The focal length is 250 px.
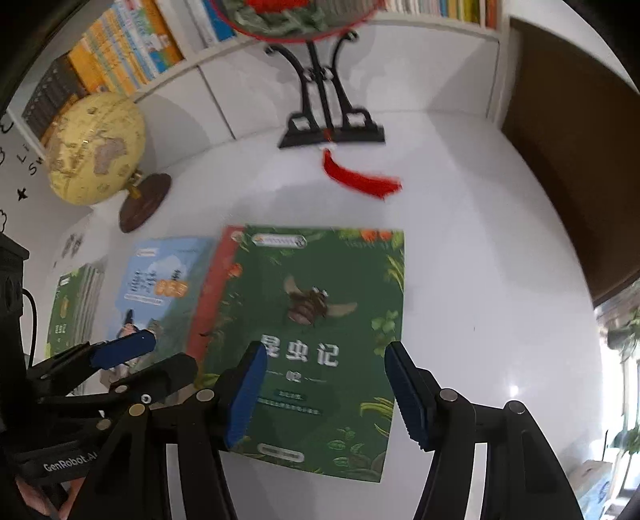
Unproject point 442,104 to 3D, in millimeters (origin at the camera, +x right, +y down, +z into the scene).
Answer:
(207, -311, 306)

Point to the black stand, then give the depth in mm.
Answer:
(328, 119), 285 mm

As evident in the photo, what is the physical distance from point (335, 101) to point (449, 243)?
0.24 meters

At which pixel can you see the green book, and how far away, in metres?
[320,320], 0.203 metres

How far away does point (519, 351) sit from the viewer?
16.6cm

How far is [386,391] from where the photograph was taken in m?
0.17

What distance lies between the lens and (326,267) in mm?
223

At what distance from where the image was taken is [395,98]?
31.0cm

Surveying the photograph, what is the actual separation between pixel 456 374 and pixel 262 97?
1.484 ft

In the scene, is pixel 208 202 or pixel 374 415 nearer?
pixel 374 415

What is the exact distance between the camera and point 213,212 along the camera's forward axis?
0.30 m

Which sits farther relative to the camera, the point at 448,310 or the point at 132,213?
the point at 132,213

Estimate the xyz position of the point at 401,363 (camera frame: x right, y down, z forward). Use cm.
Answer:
(3.2, 3.3, 9.5)

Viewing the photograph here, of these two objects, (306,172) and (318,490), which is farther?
(306,172)

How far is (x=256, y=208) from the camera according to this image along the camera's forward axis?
28.4 cm

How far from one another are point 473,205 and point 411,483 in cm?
28.5

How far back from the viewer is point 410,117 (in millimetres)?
322

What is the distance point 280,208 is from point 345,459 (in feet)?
0.86

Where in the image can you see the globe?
[95,147]

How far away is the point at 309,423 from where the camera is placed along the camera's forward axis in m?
0.17
